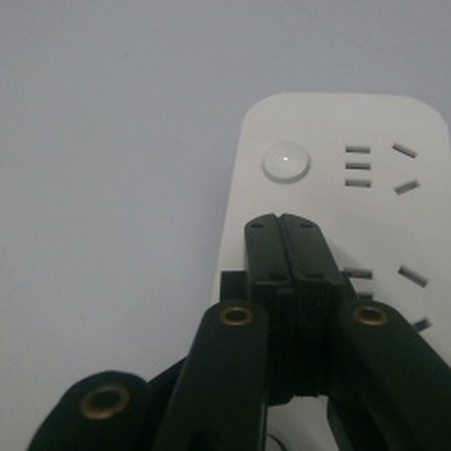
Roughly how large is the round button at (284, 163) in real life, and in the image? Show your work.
Physical span ≈ 1.4 cm
Edges: (264, 163), (309, 163)
Span in pixels = 309 - 264 = 45 px
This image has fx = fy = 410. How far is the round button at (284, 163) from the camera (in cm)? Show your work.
Distance = focal length * physical span / span in pixels = 410 * 1.4 / 45 = 12.8 cm
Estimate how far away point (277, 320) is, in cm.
7.3
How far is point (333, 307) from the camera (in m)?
0.07
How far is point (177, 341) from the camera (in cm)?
13.8
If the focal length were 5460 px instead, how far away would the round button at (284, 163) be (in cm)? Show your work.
Distance = focal length * physical span / span in pixels = 5460 * 1.4 / 45 = 169.9 cm
